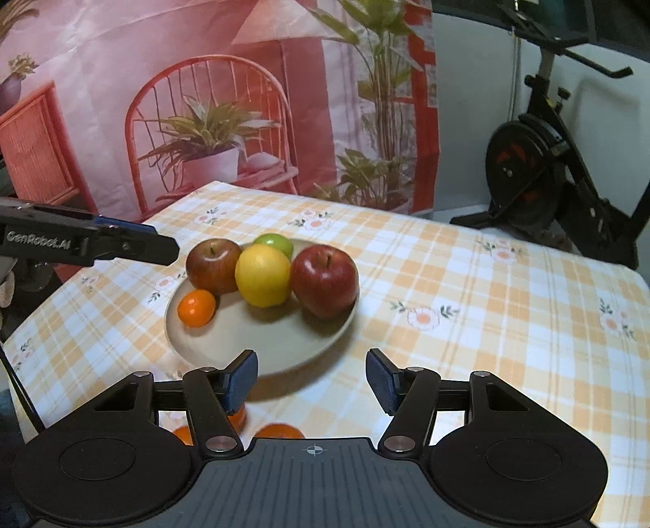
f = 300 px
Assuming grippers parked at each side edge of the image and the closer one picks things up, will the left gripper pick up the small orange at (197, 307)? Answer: yes
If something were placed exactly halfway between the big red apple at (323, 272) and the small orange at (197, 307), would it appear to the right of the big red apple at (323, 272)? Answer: no
